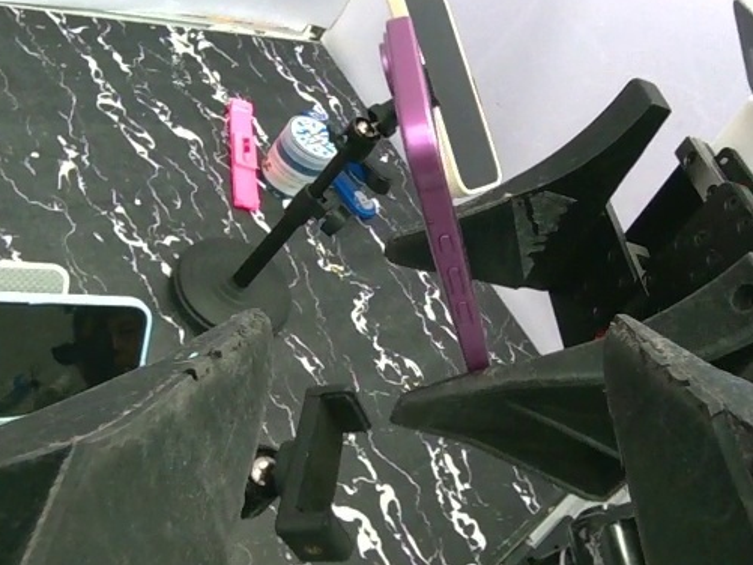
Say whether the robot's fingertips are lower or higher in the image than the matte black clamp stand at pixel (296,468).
Higher
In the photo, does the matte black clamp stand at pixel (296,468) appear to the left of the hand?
Yes
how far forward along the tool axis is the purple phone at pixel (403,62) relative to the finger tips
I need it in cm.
About 5.8 centimeters
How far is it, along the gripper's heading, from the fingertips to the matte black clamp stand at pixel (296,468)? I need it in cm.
About 2.5 centimeters
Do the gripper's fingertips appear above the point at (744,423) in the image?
Yes
